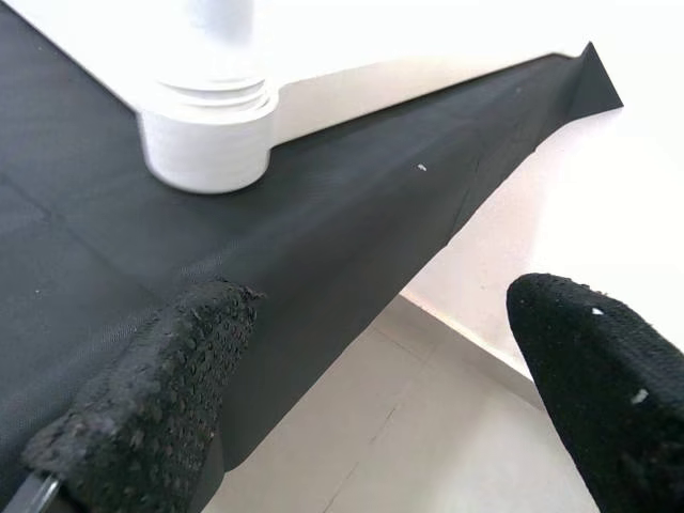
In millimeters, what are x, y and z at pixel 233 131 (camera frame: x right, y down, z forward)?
(-44, -48, 168)

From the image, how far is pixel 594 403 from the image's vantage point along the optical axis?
71 mm

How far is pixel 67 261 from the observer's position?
14.4cm

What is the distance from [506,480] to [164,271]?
2.869 feet

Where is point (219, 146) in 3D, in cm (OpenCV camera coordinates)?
(-5.0, -4.2, 17.0)

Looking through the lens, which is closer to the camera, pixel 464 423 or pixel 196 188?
pixel 196 188

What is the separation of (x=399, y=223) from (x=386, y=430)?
0.703 metres

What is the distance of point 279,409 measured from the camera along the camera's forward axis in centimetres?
21.0

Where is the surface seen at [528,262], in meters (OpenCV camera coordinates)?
(0.329, 0.012, 0.802)

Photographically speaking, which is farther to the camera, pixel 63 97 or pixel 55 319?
pixel 63 97

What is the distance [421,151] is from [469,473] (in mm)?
760

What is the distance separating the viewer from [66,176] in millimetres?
173

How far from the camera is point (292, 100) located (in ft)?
0.690

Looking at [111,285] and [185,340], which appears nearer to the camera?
[185,340]

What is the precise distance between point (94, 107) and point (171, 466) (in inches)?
8.16

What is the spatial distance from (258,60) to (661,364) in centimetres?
15.9

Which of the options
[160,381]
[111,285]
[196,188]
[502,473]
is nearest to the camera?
[160,381]

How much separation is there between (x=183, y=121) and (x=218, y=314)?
0.345 feet

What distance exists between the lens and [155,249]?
6.14 inches

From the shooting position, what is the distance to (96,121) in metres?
0.205

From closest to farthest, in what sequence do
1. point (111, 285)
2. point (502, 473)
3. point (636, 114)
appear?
1. point (111, 285)
2. point (636, 114)
3. point (502, 473)

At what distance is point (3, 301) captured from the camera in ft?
0.424

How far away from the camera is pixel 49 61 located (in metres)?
0.237
